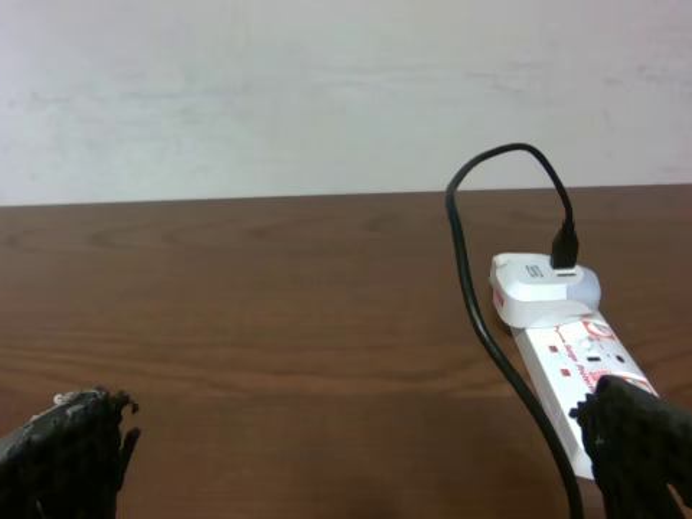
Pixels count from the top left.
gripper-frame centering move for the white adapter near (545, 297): right: 14.3 centimetres / down: 9.2 centimetres
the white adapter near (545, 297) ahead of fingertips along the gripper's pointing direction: 21.8 centimetres
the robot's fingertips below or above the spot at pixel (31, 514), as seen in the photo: above
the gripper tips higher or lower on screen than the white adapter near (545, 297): lower
